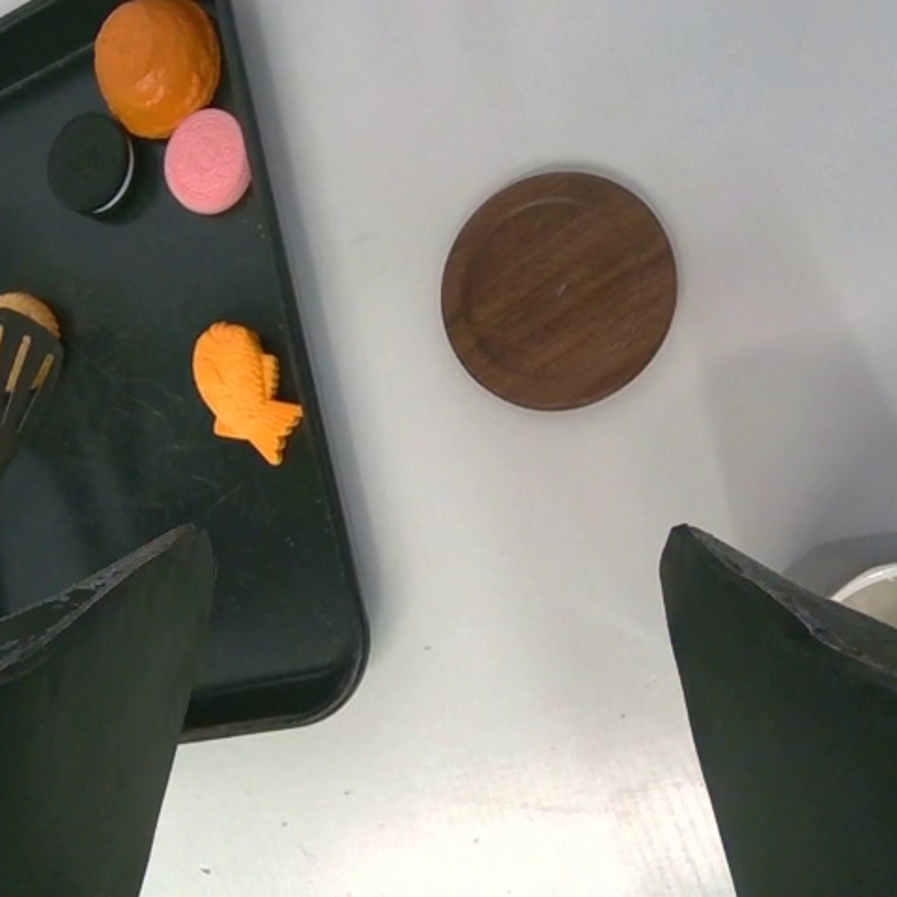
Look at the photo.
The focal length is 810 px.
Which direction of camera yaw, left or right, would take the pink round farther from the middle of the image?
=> Right.
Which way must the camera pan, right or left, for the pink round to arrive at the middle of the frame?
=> Left.
